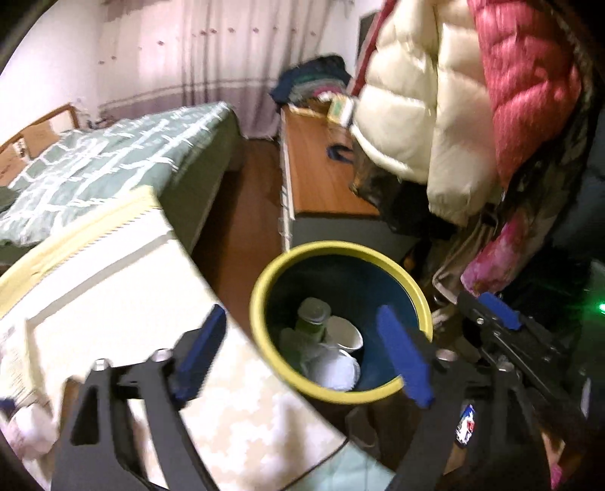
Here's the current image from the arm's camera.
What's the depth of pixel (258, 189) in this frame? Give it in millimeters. Maybe 1841 mm.
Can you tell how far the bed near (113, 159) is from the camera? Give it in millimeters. Around 843 mm.
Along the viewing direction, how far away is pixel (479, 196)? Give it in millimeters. About 247 mm from the camera.
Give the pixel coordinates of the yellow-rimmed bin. (264, 286)
